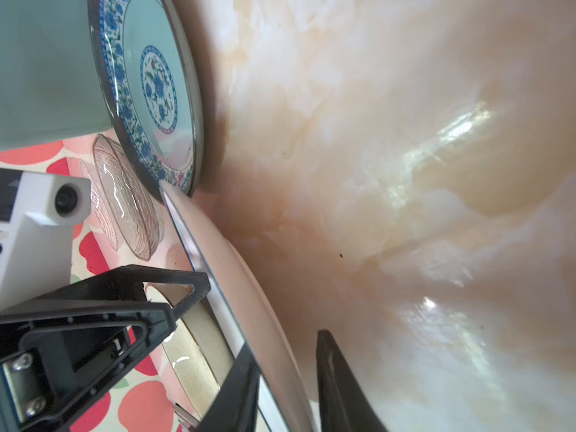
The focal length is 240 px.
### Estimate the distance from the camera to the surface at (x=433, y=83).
That's 67 mm.

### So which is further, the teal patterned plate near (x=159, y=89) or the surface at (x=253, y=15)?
The teal patterned plate near (x=159, y=89), I'd say.

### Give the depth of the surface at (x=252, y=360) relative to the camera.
Maybe 78 mm.

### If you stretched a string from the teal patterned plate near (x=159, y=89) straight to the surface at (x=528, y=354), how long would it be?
approx 230 mm

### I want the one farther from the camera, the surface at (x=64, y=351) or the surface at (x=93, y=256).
The surface at (x=93, y=256).

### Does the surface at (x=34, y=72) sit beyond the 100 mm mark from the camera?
Yes.

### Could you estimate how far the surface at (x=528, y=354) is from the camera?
It's about 75 mm away.

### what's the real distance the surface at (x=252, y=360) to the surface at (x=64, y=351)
Close to 125 mm.

